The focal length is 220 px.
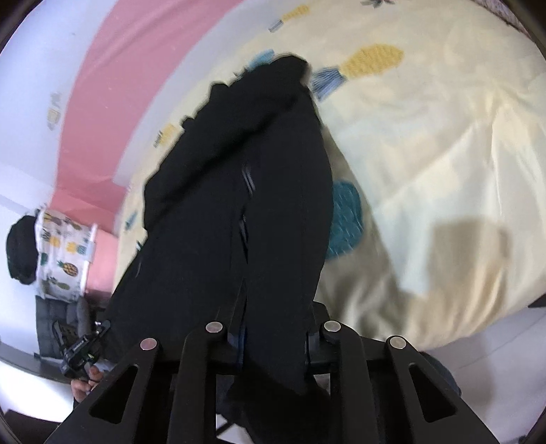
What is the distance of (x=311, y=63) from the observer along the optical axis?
1.182ft

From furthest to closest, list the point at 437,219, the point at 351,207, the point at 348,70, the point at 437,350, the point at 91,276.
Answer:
the point at 91,276 → the point at 348,70 → the point at 351,207 → the point at 437,219 → the point at 437,350

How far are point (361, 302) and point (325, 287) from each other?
3.9cm

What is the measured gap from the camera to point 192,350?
0.062 metres

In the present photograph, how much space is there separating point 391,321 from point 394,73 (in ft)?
1.036

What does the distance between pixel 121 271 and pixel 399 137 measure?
96.5 cm

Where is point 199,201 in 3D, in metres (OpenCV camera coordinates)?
(-0.125, -0.036, 0.356)

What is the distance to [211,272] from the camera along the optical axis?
0.240 meters

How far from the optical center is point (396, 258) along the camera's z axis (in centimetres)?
15.9

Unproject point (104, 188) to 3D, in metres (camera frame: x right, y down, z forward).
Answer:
(-1.128, -0.239, 1.126)

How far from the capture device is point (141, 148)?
0.976m

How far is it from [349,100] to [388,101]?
5.9 cm

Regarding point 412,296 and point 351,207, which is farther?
point 351,207

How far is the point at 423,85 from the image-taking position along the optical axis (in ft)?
0.606

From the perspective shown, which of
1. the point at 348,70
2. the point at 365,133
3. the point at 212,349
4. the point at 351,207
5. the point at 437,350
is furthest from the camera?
the point at 348,70

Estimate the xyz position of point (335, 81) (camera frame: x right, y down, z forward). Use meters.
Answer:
(0.103, -0.231, 0.292)

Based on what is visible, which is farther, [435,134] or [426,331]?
[435,134]

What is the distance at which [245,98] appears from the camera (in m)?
0.320

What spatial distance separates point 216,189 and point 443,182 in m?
0.303

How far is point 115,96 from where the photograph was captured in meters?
0.684

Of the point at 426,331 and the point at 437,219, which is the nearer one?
the point at 426,331

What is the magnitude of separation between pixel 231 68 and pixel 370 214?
741mm

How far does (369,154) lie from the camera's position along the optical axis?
213mm
